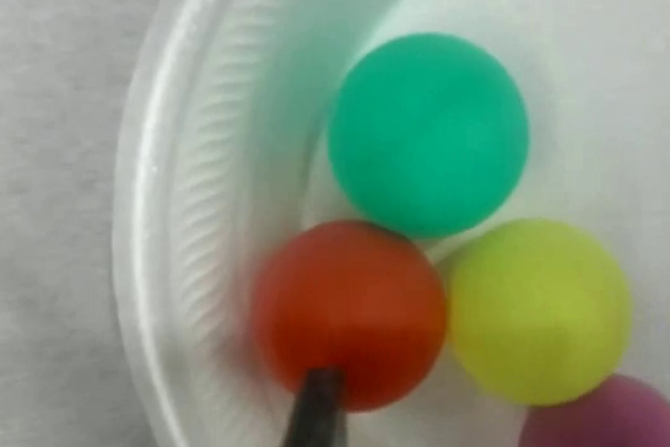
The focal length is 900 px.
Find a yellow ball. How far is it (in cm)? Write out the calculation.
Location: (539, 287)
Edges: (539, 220), (539, 404)
Size in the image = 404 - 220 = 184 px
True size ≈ 3.7 cm
Distance = focal length × true size / size in the image = 900 × 3.7 / 184 = 18.1 cm
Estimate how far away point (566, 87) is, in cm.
19.9
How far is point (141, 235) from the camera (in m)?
0.168
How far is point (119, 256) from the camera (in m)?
0.169
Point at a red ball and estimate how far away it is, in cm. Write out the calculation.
Location: (349, 290)
Edges: (255, 279), (441, 347)
Size in the image = √((441 - 255)² + (347 - 279)²) = 198 px
True size ≈ 3.9 cm
Distance = focal length × true size / size in the image = 900 × 3.9 / 198 = 17.7 cm
